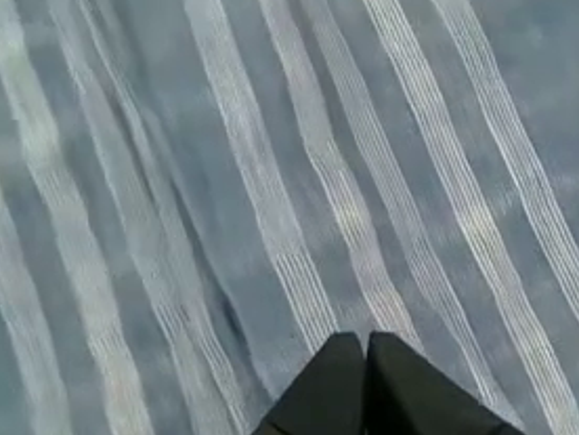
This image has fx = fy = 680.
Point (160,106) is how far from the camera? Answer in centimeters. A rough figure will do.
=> 17 cm.
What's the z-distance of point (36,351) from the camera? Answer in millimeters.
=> 158 mm.
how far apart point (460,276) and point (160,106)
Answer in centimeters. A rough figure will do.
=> 8 cm.
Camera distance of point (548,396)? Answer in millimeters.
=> 156 mm.
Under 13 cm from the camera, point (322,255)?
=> No.
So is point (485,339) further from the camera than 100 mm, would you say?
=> Yes.
